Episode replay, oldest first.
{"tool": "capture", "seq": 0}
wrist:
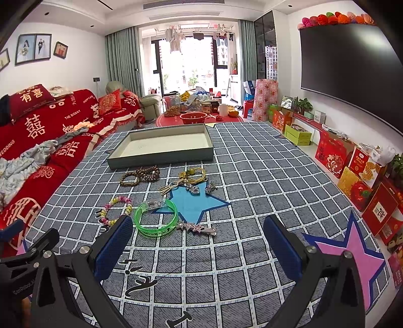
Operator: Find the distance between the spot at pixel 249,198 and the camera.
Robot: 27.4 cm.
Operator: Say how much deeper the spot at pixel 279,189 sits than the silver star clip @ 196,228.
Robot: 6.7 cm.
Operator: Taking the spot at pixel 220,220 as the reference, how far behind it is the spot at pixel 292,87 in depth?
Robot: 182.1 cm.
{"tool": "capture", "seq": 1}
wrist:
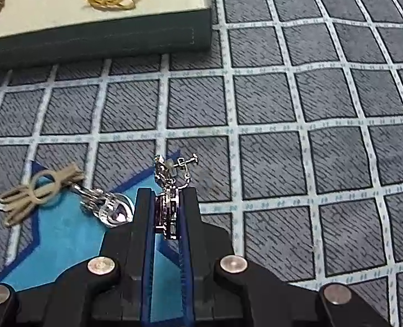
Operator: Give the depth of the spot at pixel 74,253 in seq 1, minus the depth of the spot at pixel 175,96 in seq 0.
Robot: -108.2 cm.
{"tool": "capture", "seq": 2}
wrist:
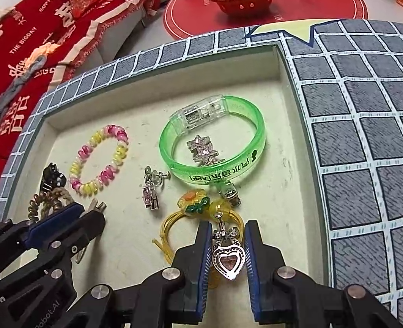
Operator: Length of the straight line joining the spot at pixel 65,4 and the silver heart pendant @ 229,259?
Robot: 231.9 cm.
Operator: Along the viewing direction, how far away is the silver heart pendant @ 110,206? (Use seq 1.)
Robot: 16.6 cm.
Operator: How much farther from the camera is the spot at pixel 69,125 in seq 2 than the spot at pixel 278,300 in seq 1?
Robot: 19.2 cm.
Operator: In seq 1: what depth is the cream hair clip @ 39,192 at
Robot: 17.1 cm.
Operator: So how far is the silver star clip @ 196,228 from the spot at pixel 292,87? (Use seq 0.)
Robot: 296.3 cm.
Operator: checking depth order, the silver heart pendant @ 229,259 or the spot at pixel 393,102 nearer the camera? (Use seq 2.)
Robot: The silver heart pendant @ 229,259.
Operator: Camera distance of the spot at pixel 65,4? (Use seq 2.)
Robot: 143.7 cm.
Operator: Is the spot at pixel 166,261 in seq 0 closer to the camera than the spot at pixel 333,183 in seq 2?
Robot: No.
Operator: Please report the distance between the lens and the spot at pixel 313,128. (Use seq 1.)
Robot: 18.5 cm.
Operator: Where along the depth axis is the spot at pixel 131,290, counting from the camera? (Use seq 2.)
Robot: 7.3 cm.
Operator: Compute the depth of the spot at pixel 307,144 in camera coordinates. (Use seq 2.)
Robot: 11.4 cm.
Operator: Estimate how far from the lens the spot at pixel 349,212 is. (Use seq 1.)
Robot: 16.4 cm.
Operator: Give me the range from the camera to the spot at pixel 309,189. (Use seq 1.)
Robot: 17.0 cm.
